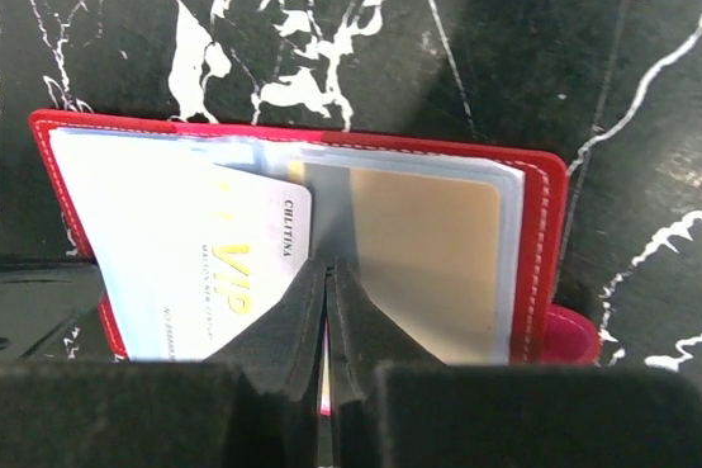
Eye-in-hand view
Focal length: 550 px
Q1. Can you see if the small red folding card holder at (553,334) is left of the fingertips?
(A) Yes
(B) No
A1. (B)

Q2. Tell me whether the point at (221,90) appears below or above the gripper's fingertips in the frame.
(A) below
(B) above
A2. (B)

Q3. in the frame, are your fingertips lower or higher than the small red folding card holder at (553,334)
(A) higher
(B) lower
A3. (A)

